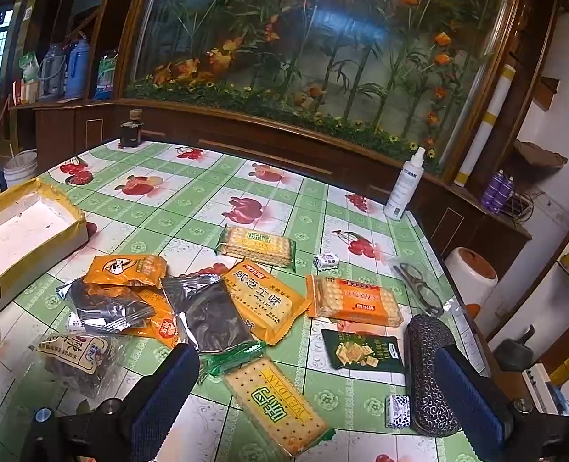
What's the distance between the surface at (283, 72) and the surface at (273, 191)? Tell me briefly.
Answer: roughly 92.9 cm
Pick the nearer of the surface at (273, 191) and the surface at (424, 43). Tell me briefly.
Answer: The surface at (273, 191), I think.
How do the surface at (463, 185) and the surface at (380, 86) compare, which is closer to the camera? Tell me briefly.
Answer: I'd say the surface at (380, 86).
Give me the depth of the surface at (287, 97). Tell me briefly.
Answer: 125.3 cm, roughly.
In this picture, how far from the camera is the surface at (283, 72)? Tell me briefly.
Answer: Its depth is about 119.5 cm.
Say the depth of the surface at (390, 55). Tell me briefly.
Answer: It's roughly 109.1 cm from the lens.
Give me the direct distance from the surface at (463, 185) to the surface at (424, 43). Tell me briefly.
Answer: roughly 82.6 cm
